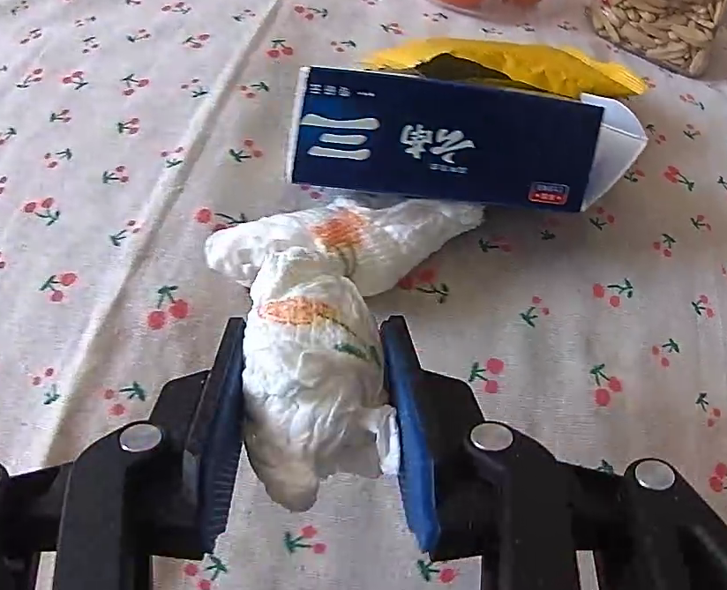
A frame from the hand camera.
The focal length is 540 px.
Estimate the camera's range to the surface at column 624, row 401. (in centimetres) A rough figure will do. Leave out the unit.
18
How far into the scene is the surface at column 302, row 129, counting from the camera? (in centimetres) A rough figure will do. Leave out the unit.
17
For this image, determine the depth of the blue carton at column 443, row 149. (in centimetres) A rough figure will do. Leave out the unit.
17
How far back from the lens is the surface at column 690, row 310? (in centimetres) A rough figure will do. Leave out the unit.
20
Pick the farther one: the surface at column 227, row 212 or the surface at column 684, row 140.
surface at column 684, row 140
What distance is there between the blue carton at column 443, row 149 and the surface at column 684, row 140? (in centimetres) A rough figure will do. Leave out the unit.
18
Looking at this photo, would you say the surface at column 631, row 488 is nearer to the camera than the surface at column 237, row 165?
yes
